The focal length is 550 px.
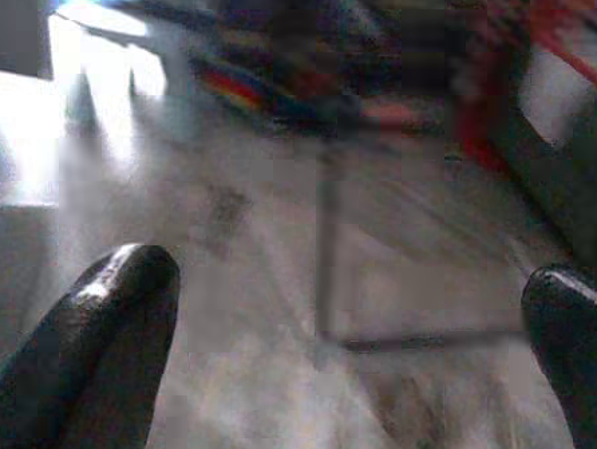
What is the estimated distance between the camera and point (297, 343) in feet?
3.270

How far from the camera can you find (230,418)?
869 mm

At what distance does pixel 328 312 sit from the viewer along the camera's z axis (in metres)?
1.063

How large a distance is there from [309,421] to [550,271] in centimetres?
85.0

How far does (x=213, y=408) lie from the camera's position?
0.880 meters

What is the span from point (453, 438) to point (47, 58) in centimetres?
80.0

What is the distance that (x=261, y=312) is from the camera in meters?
1.040

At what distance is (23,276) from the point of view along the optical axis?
0.527 meters

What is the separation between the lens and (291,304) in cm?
106.7

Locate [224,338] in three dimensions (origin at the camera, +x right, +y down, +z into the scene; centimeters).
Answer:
(-13.4, 20.8, 98.6)

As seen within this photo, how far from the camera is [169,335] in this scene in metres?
0.100

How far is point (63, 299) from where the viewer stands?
0.256 ft

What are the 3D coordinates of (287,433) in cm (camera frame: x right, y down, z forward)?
(-1.8, 33.7, 86.2)

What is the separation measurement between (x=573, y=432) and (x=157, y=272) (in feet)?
0.236

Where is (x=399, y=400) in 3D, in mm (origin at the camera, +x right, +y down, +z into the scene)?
(177, 307, 929)
